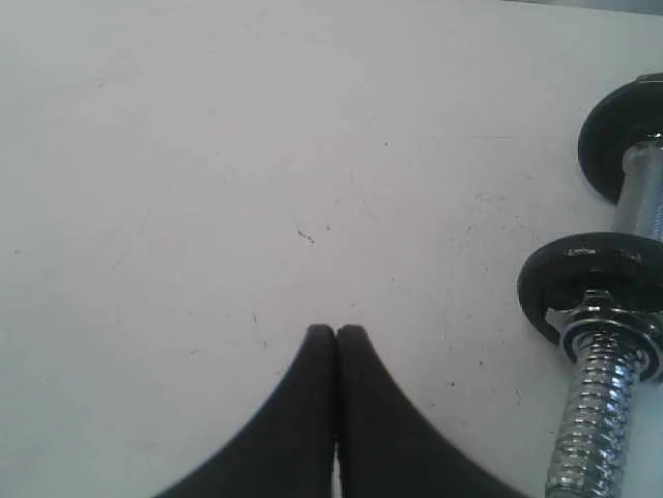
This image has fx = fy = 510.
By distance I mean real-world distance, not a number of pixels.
Question: How far does pixel [154, 155] sit from pixel [366, 434]? A rough figure will do.
Answer: about 33 cm

Question: How far does pixel [588, 283] sit from pixel [204, 225]? A rough figure will do.
Answer: about 21 cm

Question: How far does pixel [249, 234] sit from pixel [46, 136]? A rough figure will do.
Answer: about 18 cm

Question: What's the camera's distance to pixel [46, 136]? A rough figure will do.
Answer: about 37 cm

Question: Pixel [322, 58]: less than 30 cm from camera? True or false?
Answer: false

Question: For this image, determine the depth of pixel [204, 225]. A rough figure will do.
Answer: about 31 cm

Question: In terms of depth, which comes first from the camera: pixel [366, 434] or pixel [588, 283]?
Answer: pixel [366, 434]

Question: Depth estimate for pixel [249, 234], please. A rough figure will do.
Answer: about 31 cm

